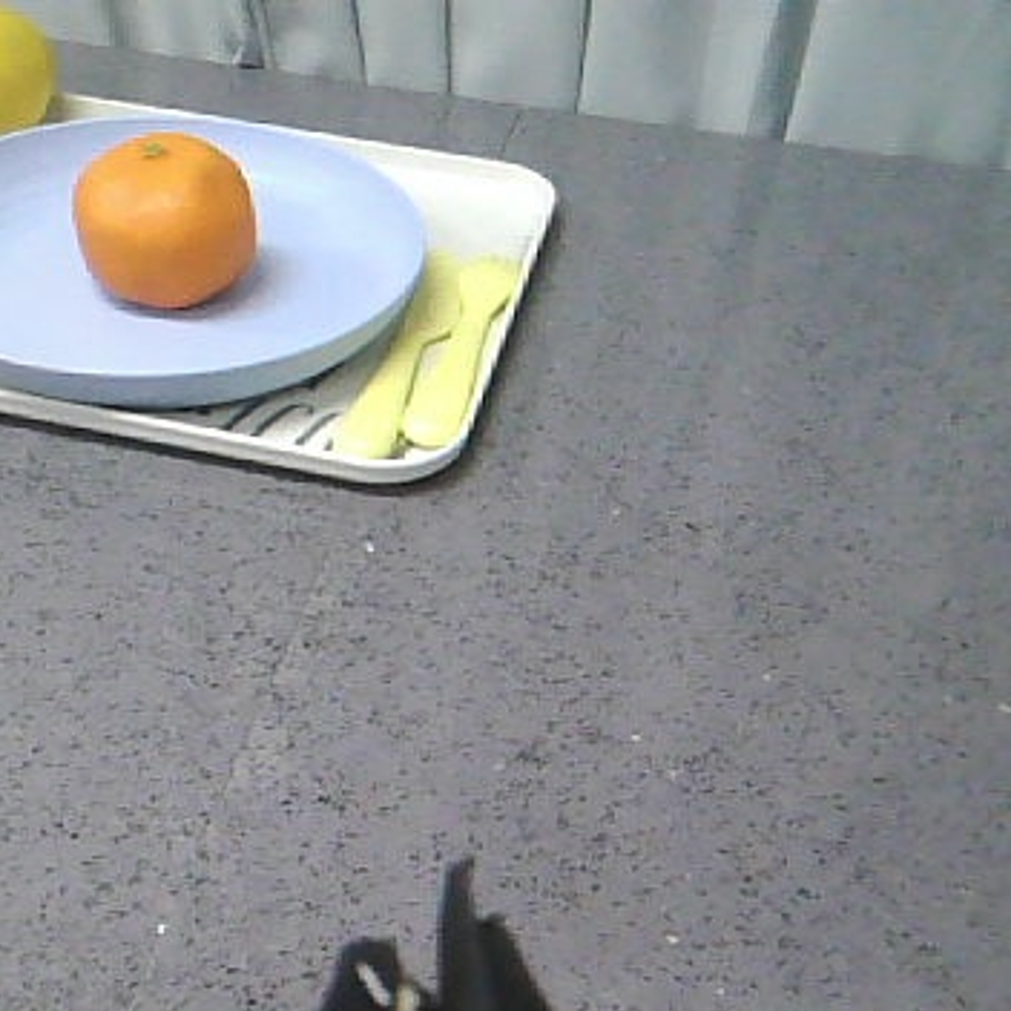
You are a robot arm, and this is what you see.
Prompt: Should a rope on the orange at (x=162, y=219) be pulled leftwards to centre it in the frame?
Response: No

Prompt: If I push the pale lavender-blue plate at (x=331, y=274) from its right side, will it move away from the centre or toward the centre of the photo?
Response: Away from the centre

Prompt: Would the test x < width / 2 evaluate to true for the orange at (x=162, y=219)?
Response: Yes

